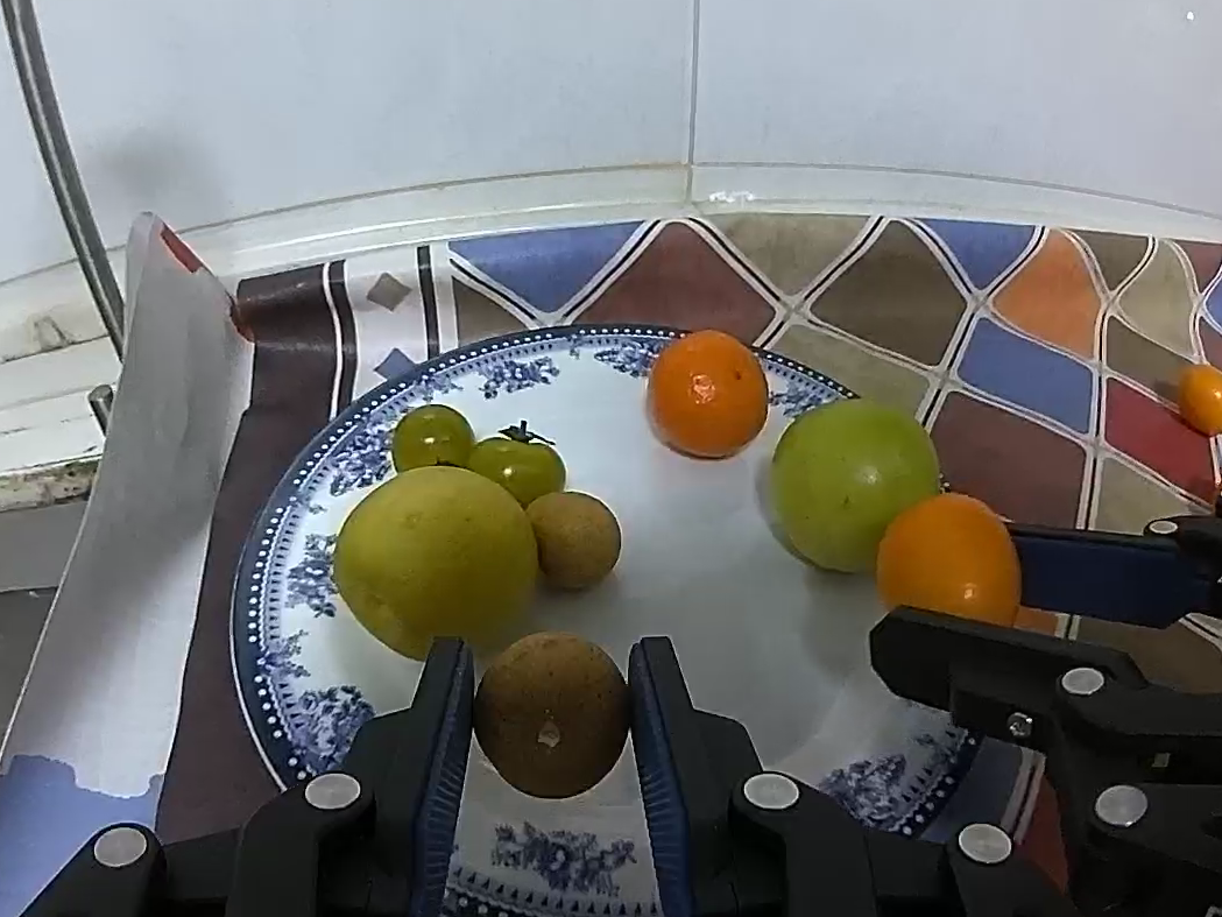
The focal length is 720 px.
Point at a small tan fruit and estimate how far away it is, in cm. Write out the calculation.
Location: (573, 540)
Opposite edges: (566, 491), (590, 587)
Apparent size = √((590 − 566)² + (587 − 491)²) = 99 px
Real size ≈ 2.7 cm
Distance from the camera = focal length × real size ÷ apparent size = 720 × 2.7 ÷ 99 = 19.6 cm
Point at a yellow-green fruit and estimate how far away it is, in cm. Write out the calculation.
Location: (437, 559)
Opposite edges: (334, 582), (535, 540)
Apparent size = √((535 − 334)² + (582 − 540)²) = 205 px
Real size ≈ 4.9 cm
Distance from the camera = focal length × real size ÷ apparent size = 720 × 4.9 ÷ 205 = 17.2 cm
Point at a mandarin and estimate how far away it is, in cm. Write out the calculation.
Location: (707, 394)
Opposite edges: (708, 330), (708, 459)
Apparent size = 459 − 330 = 129 px
Real size ≈ 4.1 cm
Distance from the camera = focal length × real size ÷ apparent size = 720 × 4.1 ÷ 129 = 22.9 cm
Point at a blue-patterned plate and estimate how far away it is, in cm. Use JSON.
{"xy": [559, 891], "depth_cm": 12.9}
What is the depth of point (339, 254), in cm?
27.4
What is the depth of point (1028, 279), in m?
0.30
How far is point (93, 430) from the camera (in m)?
0.27
